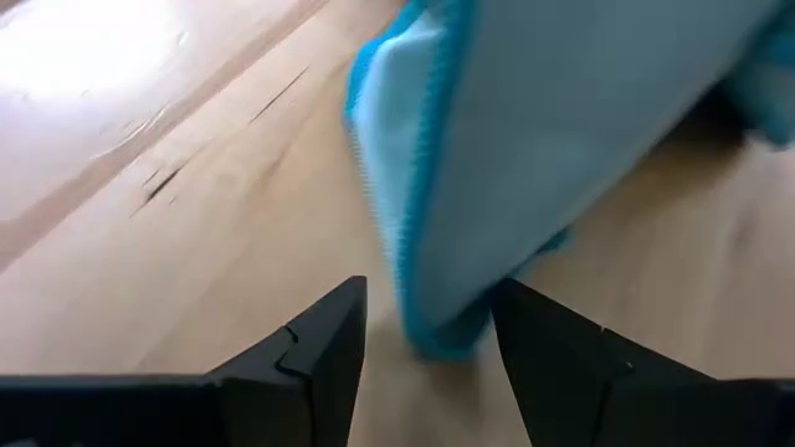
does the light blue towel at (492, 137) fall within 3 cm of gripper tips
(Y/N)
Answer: N
